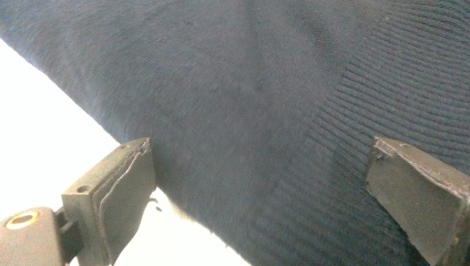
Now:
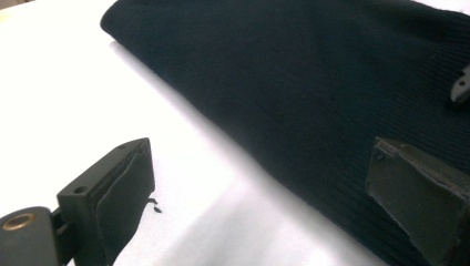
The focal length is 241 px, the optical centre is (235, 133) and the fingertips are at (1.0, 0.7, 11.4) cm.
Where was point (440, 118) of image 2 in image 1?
[403, 94]
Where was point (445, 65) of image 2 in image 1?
[400, 27]
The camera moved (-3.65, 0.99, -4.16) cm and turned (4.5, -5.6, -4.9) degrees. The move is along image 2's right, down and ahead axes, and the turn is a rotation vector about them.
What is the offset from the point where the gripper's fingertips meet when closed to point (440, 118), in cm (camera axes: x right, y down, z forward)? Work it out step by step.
Same point in image 1: (403, 94)
Lens distortion: small
Without the rotation = (403, 94) rotated by (-4.5, 5.6, 4.9) degrees = (441, 127)
Shift in y = 127 - 118 = 9 px, too small to triangulate
Depth: about 16.8 cm
Right of the camera = (x - centre x) * depth / focal length = (440 - 235) * 16.8 / 241 = 14.3 cm
Down from the camera = (y - centre y) * depth / focal length = (118 - 133) * 16.8 / 241 = -1.0 cm
From the fingertips = (right, down, depth) - fingertips = (14.3, -1.0, 16.8) - (1.0, 0.7, 11.4) = (13.3, -1.7, 5.4) cm
If I closed now, would that point be between the fingertips? no
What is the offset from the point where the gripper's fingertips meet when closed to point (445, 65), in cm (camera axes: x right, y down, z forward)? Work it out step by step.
Same point in image 1: (400, 27)
Lens distortion: small
Without the rotation = (400, 27) rotated by (-4.5, 5.6, 4.9) degrees = (440, 58)
Shift in y = 58 - 65 = -7 px, too small to triangulate
Depth: about 19.1 cm
Right of the camera: about 16.8 cm
Down from the camera: about -5.4 cm
From the fingertips = (right, down, depth) - fingertips = (16.8, -5.4, 19.1) - (1.0, 0.7, 11.4) = (15.8, -6.1, 7.7) cm
If I closed now, would that point be between the fingertips? no
